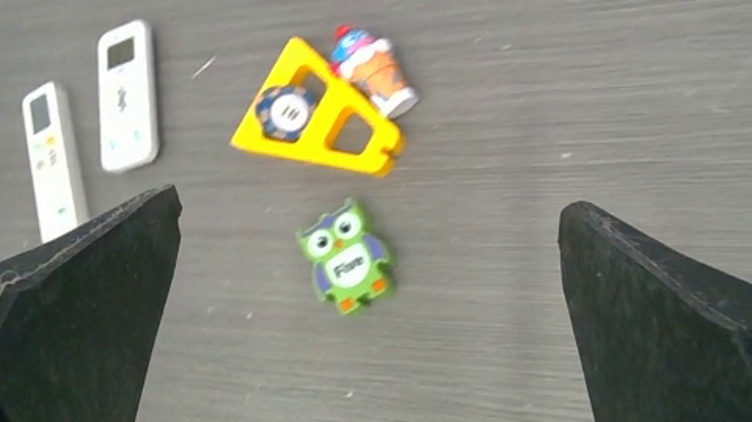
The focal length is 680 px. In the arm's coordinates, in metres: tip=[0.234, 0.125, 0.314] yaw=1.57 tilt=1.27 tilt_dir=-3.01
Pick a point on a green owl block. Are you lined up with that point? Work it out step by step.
Green owl block: at (349, 256)
Spot straight below the gripper: (563, 331)
Error right in the image ~ -0.133 m
Error up in the image ~ 0.050 m
Image right, in the arm's axes = (cos(yaw), sin(yaw)) = (cos(1.57), sin(1.57)) = (0.001, 1.000)
Image up, in the arm's axes = (-sin(yaw), cos(yaw)) = (-1.000, 0.001)
Move = error right * image right + error up * image up = -0.133 * (0.001, 1.000) + 0.050 * (-1.000, 0.001) = (-0.050, -0.133) m
Target = tip + move = (0.234, 0.125) + (-0.050, -0.133) = (0.184, -0.008) m
Length of the move = sqrt((-0.050)**2 + (-0.133)**2) = 0.142 m
Lined up (within 0.02 m)? 0.142 >= 0.02, so no
